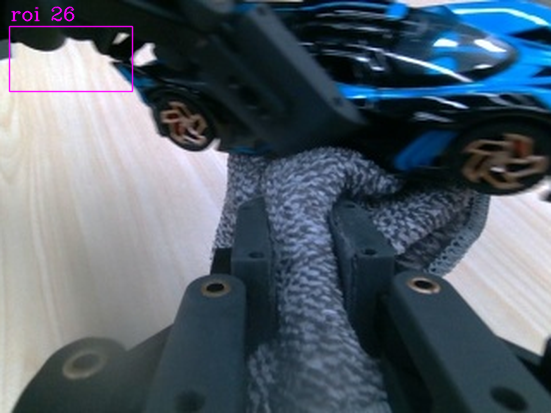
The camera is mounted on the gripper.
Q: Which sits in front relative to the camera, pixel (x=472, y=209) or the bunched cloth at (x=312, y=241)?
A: The bunched cloth at (x=312, y=241).
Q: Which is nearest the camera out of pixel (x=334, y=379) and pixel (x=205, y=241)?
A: Pixel (x=334, y=379).
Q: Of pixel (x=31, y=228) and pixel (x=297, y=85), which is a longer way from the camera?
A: Pixel (x=31, y=228).
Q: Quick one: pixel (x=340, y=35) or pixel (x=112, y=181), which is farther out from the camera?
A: Pixel (x=112, y=181).
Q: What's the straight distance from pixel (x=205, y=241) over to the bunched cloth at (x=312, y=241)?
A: 14.4 centimetres.
